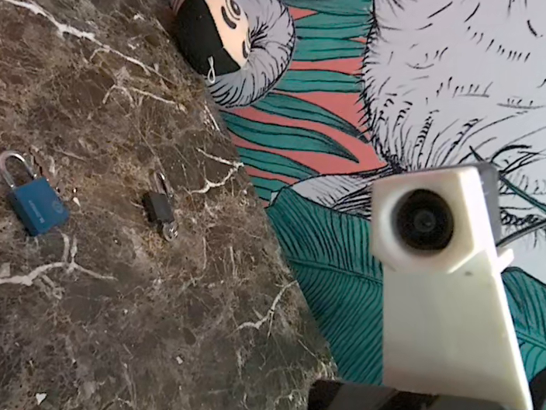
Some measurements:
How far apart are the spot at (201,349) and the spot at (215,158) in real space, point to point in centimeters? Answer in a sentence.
In the real scene, the spot at (201,349) and the spot at (215,158) are separated by 27.9cm, point to point.

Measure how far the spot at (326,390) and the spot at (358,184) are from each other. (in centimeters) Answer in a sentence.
The vector from the spot at (326,390) to the spot at (358,184) has a length of 60.7cm.

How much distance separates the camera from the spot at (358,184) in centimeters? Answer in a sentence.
The estimated depth of the spot at (358,184) from the camera is 78.5cm.

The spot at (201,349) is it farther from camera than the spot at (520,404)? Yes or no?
yes

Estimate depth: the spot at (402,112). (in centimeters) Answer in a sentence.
The z-distance from the camera to the spot at (402,112) is 75.5cm.

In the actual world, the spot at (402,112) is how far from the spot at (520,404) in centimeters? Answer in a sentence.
Going straight from the spot at (402,112) to the spot at (520,404) covers 60.7cm.

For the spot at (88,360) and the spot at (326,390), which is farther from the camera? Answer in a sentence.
In terms of distance to the camera, between the spot at (88,360) and the spot at (326,390) the larger belongs to the spot at (88,360).

